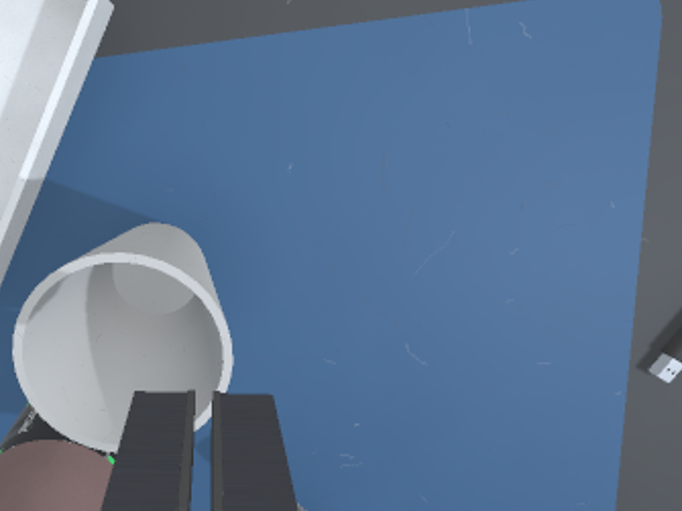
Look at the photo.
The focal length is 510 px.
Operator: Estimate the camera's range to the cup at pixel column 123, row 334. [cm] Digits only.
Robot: 21.5
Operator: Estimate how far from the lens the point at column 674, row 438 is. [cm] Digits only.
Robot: 33.7
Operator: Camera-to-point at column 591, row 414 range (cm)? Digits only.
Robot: 32.1
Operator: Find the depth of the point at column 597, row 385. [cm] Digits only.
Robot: 31.6
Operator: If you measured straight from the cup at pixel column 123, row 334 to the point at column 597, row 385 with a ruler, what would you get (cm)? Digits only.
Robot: 25.2
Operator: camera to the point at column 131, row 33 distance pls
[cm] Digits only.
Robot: 21.2
